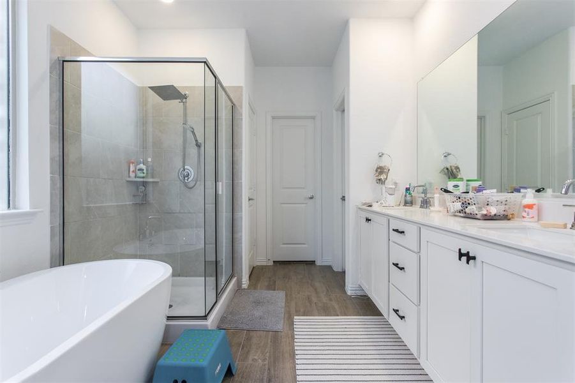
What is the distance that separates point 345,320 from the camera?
2178 millimetres

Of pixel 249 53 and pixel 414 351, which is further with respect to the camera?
pixel 249 53

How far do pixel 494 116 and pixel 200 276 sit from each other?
7.38 ft

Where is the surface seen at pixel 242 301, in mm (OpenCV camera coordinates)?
(-417, 1014, 2539)

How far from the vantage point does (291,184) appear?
382 cm

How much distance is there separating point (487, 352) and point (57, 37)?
2775 mm

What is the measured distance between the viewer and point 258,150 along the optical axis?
3723 millimetres

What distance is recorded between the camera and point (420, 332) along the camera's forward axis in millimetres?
1411

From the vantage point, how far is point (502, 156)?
1.60 meters

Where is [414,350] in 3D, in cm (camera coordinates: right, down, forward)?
(67, 84, 146)

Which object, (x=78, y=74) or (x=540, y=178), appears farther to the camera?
(x=78, y=74)

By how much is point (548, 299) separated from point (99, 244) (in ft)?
8.22

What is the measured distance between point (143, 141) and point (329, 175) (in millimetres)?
2278

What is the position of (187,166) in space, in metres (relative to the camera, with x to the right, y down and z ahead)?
(-0.79, -0.20, 2.17)

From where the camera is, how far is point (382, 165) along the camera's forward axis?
2.66m

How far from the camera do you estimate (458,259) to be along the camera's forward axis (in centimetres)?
109

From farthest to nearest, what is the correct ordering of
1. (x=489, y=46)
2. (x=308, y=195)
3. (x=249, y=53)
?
(x=308, y=195)
(x=249, y=53)
(x=489, y=46)

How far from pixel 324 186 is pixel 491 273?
283 centimetres

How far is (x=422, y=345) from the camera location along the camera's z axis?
1.39 meters

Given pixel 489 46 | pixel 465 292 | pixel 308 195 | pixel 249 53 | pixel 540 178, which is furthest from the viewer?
pixel 308 195

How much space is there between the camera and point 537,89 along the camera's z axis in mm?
1375

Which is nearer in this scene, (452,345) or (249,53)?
(452,345)

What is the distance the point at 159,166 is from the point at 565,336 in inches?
94.8
